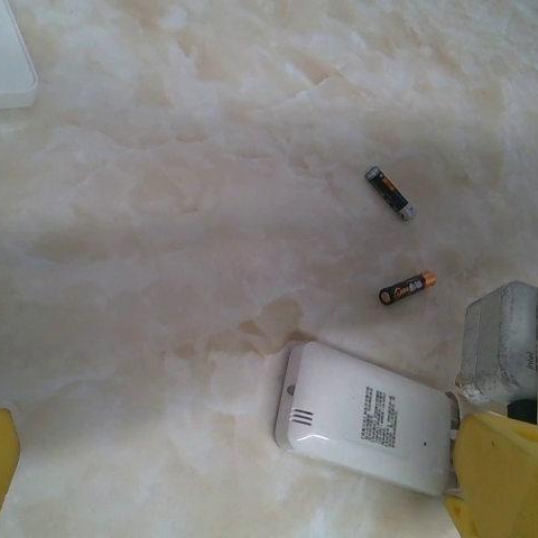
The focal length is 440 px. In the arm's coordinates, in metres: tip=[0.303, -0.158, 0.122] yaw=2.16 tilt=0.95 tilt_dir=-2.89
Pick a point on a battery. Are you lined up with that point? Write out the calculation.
Battery: pixel (376, 176)
Where the gripper would land if lowered vertically: (126, 448)
Error right in the image: about 0.145 m
Error up in the image: about 0.172 m
Image right, in the arm's axes = (cos(yaw), sin(yaw)) = (cos(2.16), sin(2.16)) = (-0.556, 0.831)
Image up, in the arm's axes = (-sin(yaw), cos(yaw)) = (-0.831, -0.556)
Move = error right * image right + error up * image up = 0.145 * (-0.556, 0.831) + 0.172 * (-0.831, -0.556) = (-0.224, 0.025) m
Goal = tip + move = (0.303, -0.158) + (-0.224, 0.025) = (0.079, -0.133) m
Distance to move = sqrt((-0.224)^2 + 0.025^2) = 0.225 m
Lined up (within 0.02 m)? 0.225 >= 0.02, so no
